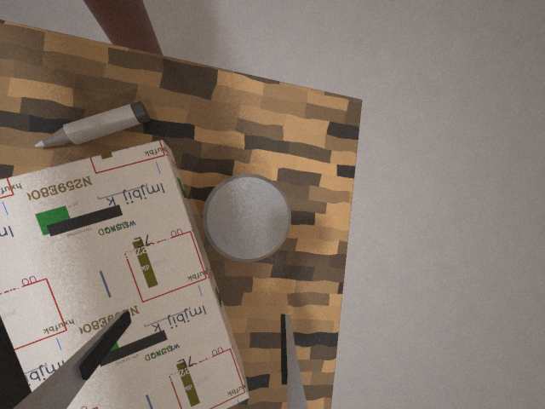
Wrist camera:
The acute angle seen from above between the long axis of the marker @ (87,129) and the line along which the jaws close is 24 degrees.
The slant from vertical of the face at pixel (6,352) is 0 degrees.
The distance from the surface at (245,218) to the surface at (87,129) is 6.3in.
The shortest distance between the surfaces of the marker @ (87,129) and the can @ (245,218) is 3.5in.
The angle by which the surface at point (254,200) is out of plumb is 90 degrees.
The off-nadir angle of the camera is 13 degrees.
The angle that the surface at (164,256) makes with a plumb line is 90 degrees.
